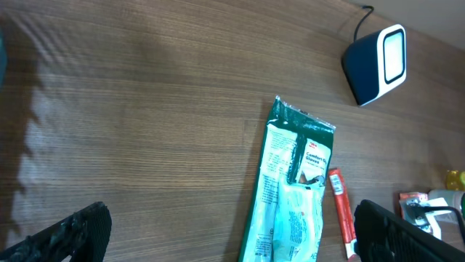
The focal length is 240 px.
### Need the left-right offset of the barcode wrt the fingertips. Use a full sentence.
To be in line with the barcode, the fingertips should slide 17.6 cm to the right.

### How far must the end effector move forward until its tips are level with the barcode? Use a full sentence.
Looking down the gripper's axis, the fingertips are behind the barcode by 25.2 cm.

### how much further forward from fingertips to the packet at [285, 220]
Use a full sentence.
Depth-wise, along the approach, the packet at [285, 220] lies in front of the fingers by 16.1 cm.

### In the wrist view, how should the gripper be shifted to sit in line with the packet at [285, 220]? Use a full sentence.
The lateral and vertical move bringing the gripper in line with the packet at [285, 220] is 6.9 cm to the right and 17.4 cm down.

